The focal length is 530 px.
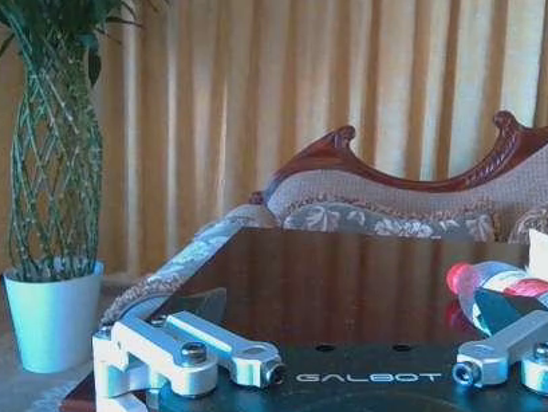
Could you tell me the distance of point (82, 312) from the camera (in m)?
1.98

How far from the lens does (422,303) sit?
52.0 cm

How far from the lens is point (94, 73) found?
2.07 m

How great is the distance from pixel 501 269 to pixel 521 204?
56.05 inches

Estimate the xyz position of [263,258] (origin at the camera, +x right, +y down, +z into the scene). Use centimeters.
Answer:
(-1.2, 6.3, 65.3)

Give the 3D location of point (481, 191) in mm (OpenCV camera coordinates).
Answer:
(730, -51, 1794)

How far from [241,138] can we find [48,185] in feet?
2.87

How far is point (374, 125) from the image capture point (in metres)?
2.41

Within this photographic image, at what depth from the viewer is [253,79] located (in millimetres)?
2452

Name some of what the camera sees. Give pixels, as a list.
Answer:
- bottle [536,295]

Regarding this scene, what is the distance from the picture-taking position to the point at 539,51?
84.23 inches

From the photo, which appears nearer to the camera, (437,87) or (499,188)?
(499,188)

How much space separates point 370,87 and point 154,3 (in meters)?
1.07

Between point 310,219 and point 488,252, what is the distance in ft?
3.24

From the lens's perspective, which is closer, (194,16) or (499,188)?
(499,188)

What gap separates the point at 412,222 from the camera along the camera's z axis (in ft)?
5.50

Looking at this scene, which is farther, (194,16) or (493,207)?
(194,16)

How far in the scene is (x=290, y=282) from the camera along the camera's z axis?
0.58m
